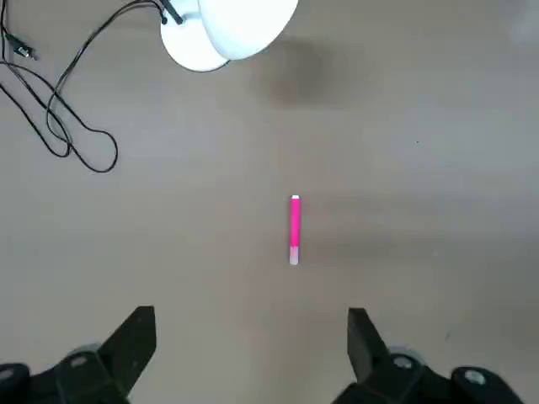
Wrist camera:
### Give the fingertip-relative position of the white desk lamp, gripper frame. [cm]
left 4.3cm, up 20.0cm and forward 19.6cm

